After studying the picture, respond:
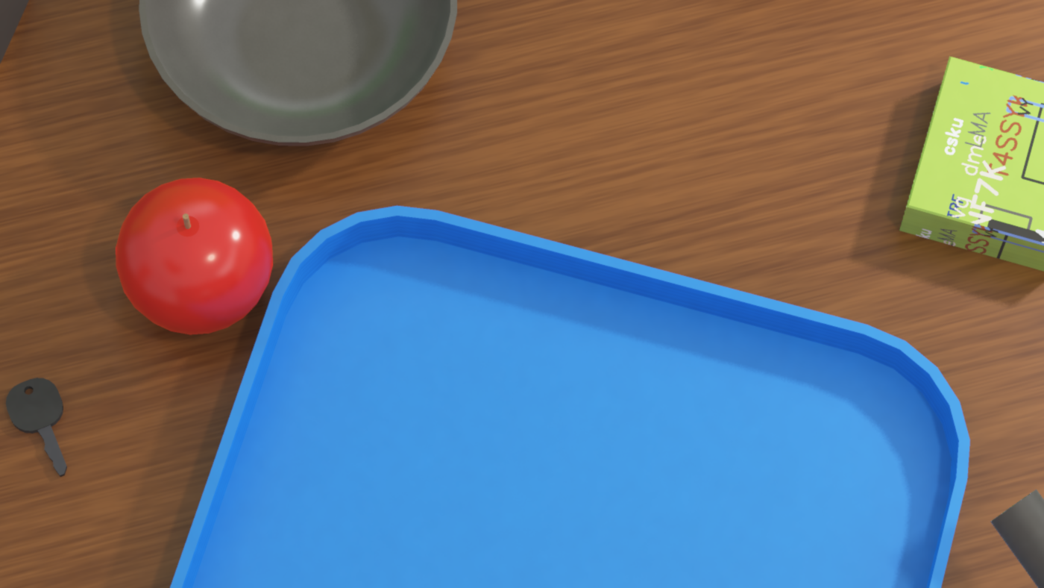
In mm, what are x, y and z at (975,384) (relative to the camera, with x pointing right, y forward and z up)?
(197, 1322, -40)

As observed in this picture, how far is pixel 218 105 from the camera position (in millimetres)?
1356

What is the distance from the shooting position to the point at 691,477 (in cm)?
130.1

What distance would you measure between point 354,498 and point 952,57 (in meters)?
0.332

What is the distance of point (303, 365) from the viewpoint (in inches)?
51.97

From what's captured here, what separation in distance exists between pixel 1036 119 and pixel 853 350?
0.134 m

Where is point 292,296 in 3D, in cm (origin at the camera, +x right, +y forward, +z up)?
(-10.0, 132.6, -0.1)

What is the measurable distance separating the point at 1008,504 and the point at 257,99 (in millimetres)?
379

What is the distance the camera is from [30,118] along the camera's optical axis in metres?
1.369

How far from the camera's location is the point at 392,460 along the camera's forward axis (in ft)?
4.275

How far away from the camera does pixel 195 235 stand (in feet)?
4.197

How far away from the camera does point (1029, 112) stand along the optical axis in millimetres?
1345

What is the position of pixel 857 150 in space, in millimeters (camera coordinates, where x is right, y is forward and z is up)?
(151, 1367, 65)

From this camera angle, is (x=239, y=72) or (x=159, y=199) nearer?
(x=159, y=199)

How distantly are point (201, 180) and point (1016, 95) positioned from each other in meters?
0.362

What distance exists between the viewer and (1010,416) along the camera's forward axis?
4.321ft

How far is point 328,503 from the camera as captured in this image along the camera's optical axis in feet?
4.249

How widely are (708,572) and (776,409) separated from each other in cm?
8.0

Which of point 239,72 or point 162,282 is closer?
point 162,282

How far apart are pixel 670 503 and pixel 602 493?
0.029 metres
